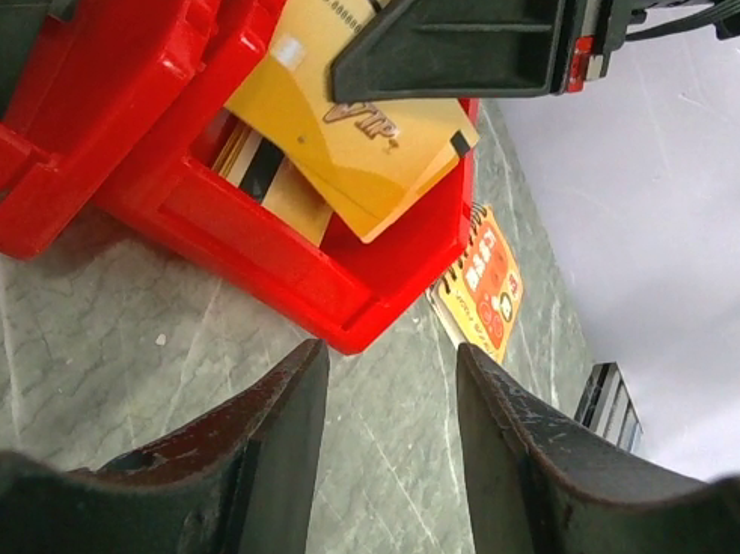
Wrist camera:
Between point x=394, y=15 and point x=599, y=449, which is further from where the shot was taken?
point x=394, y=15

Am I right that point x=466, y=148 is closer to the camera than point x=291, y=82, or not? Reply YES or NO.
NO

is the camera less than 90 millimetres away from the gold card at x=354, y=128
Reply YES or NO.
NO

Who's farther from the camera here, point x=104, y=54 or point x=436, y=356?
point x=436, y=356

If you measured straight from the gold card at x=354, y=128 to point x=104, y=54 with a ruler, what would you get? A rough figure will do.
~83 millimetres

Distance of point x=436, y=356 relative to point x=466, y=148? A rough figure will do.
~152 millimetres

